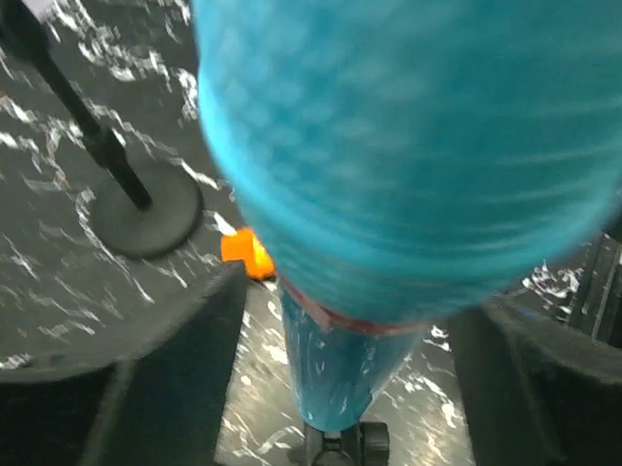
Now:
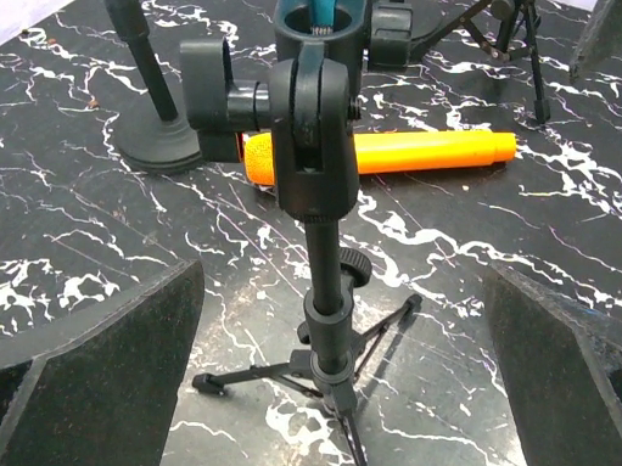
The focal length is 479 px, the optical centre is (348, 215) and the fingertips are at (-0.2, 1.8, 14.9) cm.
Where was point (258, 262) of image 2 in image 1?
[241, 349]
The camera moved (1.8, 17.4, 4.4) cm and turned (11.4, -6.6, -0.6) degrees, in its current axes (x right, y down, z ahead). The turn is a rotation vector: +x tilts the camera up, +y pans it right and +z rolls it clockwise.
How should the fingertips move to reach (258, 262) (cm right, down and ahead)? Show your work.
Match in image 1: (241, 349)
Lens distortion: small
Corrected for the turn = (241, 349) rotated by (-11.4, 6.6, 0.6) degrees = (290, 455)
Shift in y = 455 - 262 = 193 px
Pixels from centre = 455 - 215 = 240 px
Depth = (focal length × move down - pixels from centre × move ahead) / shift = (479 × 17.4 - 240 × 4.4) / 193 = (8334.6 - 1056) / 193 = 7278.6 / 193 = 37.7 cm
Right of the camera = (x - centre x) × depth / focal length = (258 - 348) × 37.7 / 479 = -7.1 cm
Down from the camera = (y - centre y) × depth / focal length = (262 - 215) × 37.7 / 479 = 3.7 cm
From the fingertips = (right, down, depth) - fingertips = (-7.1, 3.7, 37.7) - (-0.2, 1.8, 14.9) = (-6.9, 1.9, 22.8) cm
Between the fingers? no
